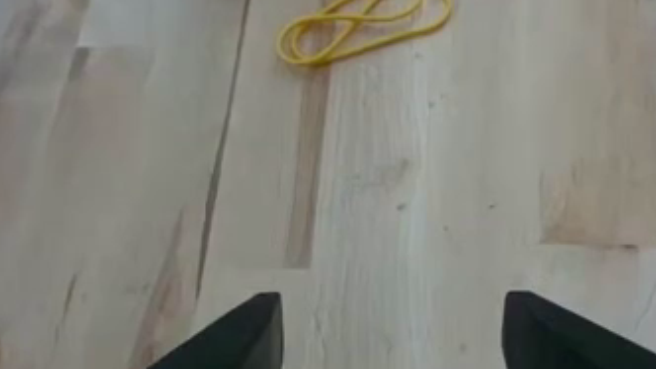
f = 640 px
The depth at pixel (72, 170) is 28.8 centimetres.
Along the camera's viewing axis, pixel (435, 93) is 27.2 centimetres out.
Pixel (14, 216) sits 28.3 centimetres from the camera.
Out of pixel (115, 28) and pixel (388, 101), closest to the camera is pixel (388, 101).
Pixel (370, 206) has a depth from the camera of 25.5 centimetres.
